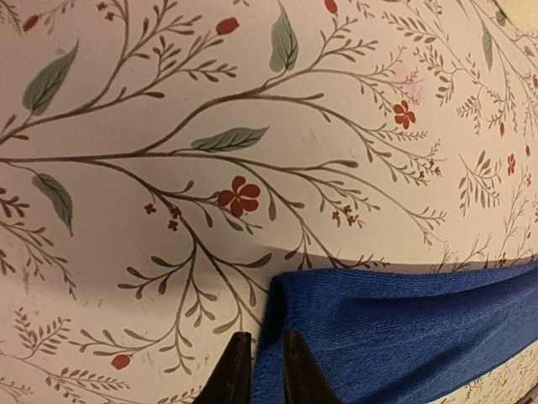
From fingertips to the plain royal blue terry towel at (391, 338), what's the distance? About 8.5 cm from the plain royal blue terry towel at (391, 338).
